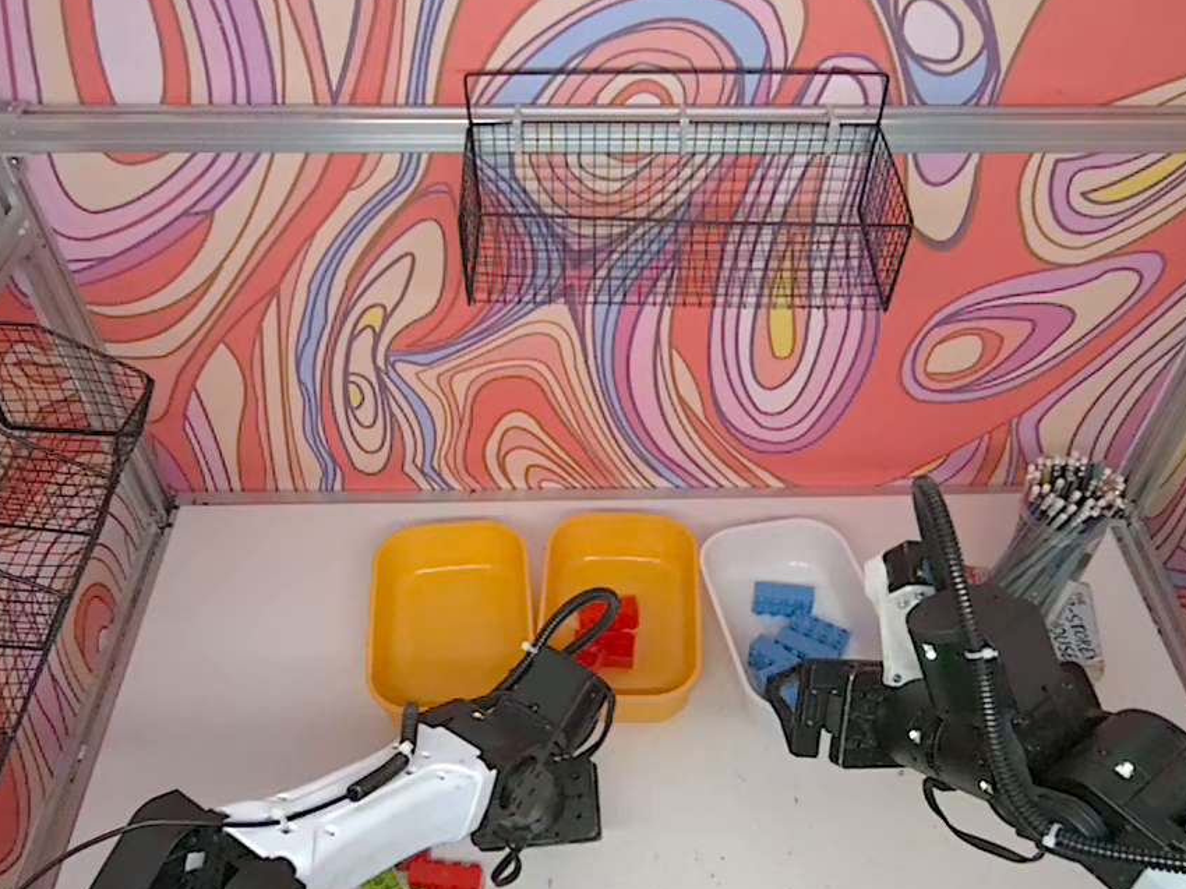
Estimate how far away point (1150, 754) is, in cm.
51.4
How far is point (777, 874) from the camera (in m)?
0.931
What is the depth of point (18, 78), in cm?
90.3
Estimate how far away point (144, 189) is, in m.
0.983
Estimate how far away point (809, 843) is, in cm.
94.7
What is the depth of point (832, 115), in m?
0.920
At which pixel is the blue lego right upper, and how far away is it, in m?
(769, 596), 1.109 m
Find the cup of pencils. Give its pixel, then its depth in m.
(1073, 500), 0.966 m
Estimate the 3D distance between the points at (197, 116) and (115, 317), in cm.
25.2
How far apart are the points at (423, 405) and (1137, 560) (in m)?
0.871
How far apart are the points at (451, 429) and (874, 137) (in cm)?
56.0
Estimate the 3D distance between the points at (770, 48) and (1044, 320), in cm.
43.5
